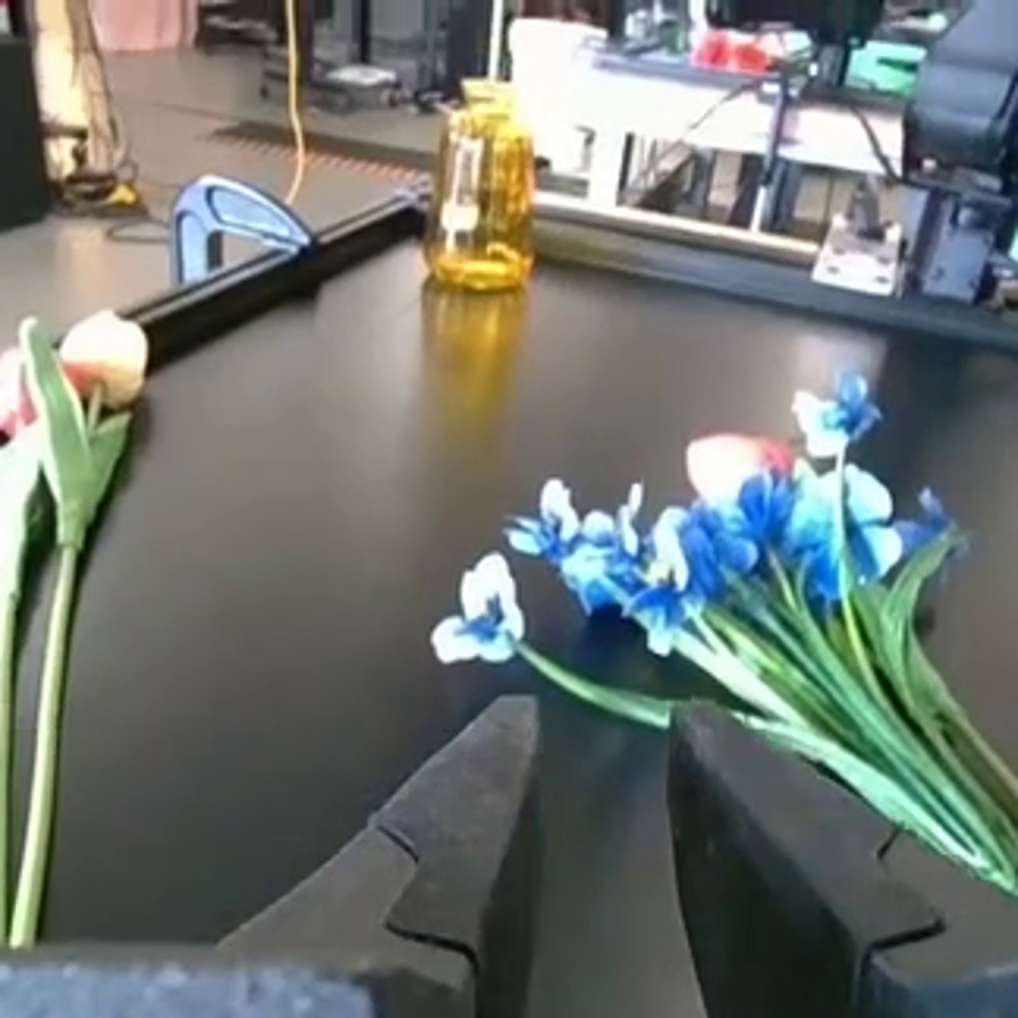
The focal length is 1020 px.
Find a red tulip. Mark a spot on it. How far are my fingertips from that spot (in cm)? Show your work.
Where the fingertips would meet: pixel (616, 752), depth: about 11.0 cm
Red tulip: pixel (714, 460), depth: about 38.9 cm
Ahead = object depth - fingertip depth = 38.9 - 11.0 = 27.9 cm
Right of the fingertips: about 6.3 cm
Down from the fingertips: about -6.3 cm
Distance = sqrt(ahead^2 + right^2 + down^2) = sqrt(27.9^2 + 6.3^2 + (-6.3)^2) = 29.3 cm
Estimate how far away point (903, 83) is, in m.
1.710
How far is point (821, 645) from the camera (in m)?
0.294
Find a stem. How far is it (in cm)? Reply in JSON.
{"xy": [36, 843], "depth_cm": 23.5}
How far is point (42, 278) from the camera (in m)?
3.060
